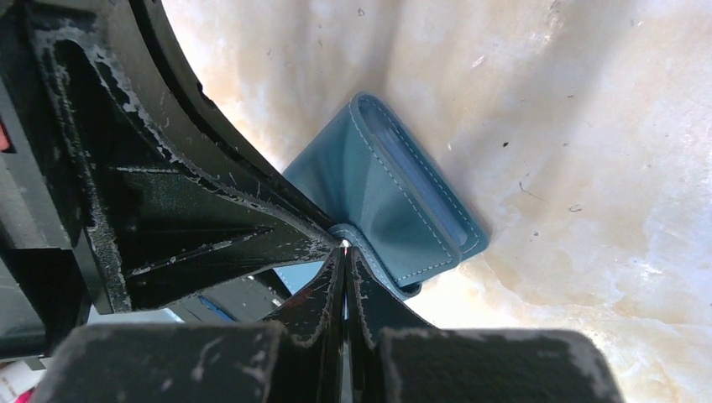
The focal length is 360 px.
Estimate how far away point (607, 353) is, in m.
0.132
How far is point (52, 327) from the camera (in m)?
0.098
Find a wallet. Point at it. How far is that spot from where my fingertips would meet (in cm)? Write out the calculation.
Where the fingertips would meet: pixel (346, 254), depth ≈ 14.9 cm
Wallet: pixel (362, 171), depth ≈ 14.2 cm
Forward = object depth - fingertip depth = 14.2 - 14.9 = -0.7 cm
Right of the fingertips ≈ 0.6 cm
Down from the fingertips ≈ -3.3 cm
Straight-line distance = sqrt(forward^2 + right^2 + down^2) = sqrt((-0.7)^2 + 0.6^2 + (-3.3)^2) = 3.4 cm
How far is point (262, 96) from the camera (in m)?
0.181
